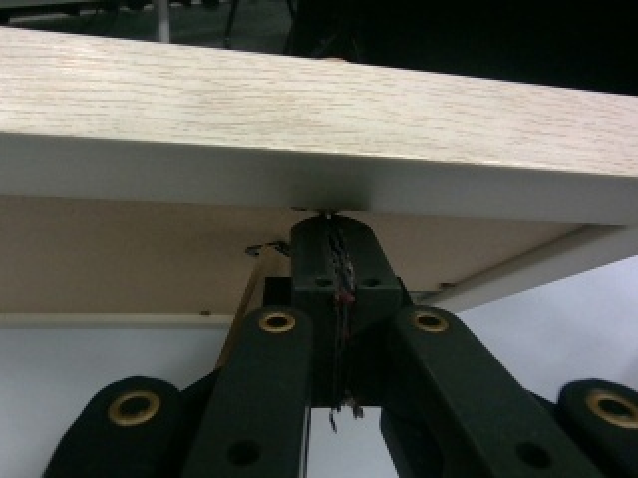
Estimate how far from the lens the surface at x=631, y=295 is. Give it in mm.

Around 337 mm.

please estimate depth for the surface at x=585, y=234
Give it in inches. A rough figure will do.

Around 6 in.

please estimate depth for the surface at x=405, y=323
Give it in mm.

Around 71 mm.

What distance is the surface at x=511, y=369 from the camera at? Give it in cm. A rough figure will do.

Around 27 cm.

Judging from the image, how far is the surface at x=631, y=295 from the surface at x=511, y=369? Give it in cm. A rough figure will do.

Around 14 cm.

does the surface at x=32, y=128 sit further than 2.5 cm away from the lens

Yes.

